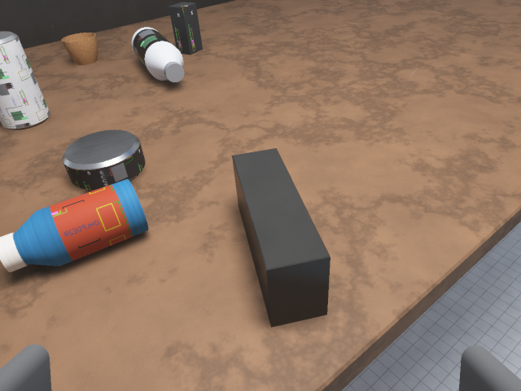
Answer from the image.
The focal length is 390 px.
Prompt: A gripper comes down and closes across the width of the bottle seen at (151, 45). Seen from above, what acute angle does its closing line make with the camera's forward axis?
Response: 64 deg

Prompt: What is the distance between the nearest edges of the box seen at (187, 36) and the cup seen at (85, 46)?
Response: 6 inches

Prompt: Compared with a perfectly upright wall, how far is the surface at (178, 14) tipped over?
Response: 0 deg

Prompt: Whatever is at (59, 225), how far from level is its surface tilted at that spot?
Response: 39 deg

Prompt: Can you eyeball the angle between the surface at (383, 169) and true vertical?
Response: 90 deg

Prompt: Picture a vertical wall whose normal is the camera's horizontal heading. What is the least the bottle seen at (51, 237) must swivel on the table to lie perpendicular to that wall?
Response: 62 deg

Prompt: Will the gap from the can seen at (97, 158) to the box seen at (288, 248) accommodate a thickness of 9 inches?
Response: No

